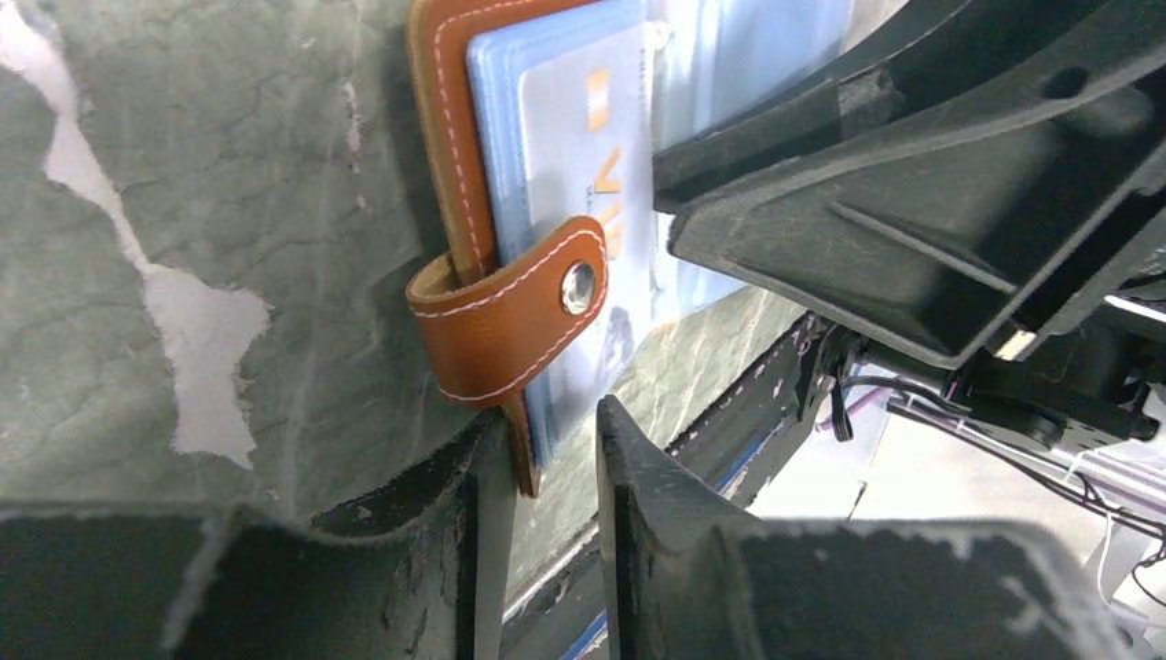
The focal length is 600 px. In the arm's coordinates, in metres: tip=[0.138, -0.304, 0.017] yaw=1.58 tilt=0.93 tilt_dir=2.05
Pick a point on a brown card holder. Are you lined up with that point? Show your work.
Brown card holder: at (499, 326)
Where the gripper would land if lowered straight down: (557, 403)
Error right in the image ≈ -0.032 m
Error up in the image ≈ 0.041 m
Image right, in the arm's axes = (cos(yaw), sin(yaw)) = (cos(1.58), sin(1.58)) = (-0.009, 1.000)
Image up, in the arm's axes = (-sin(yaw), cos(yaw)) = (-1.000, -0.009)
Move = error right × image right + error up × image up = -0.032 × (-0.009, 1.000) + 0.041 × (-1.000, -0.009) = (-0.041, -0.032) m
New position = tip + move = (0.138, -0.304) + (-0.041, -0.032) = (0.097, -0.336) m
Length of the move = √((-0.041)² + (-0.032)²) = 0.052 m
Lined up (within 0.02 m)? 0.052 ≥ 0.02, so no
